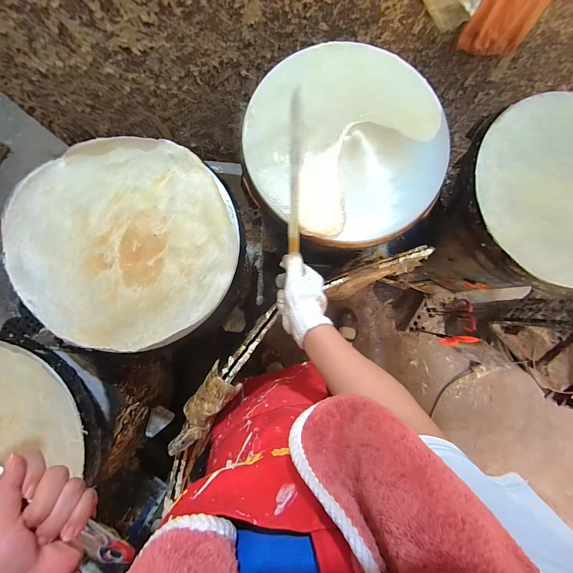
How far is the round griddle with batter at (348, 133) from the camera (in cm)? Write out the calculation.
Edges: (241, 145), (450, 145)
True span ≈ 38.8 cm
Span in the image = 450 − 241 = 209 px
Focal length ≈ 280 px
Depth = focal length × true span / span in the image = 280 × 38.8 / 209 = 52.0 cm
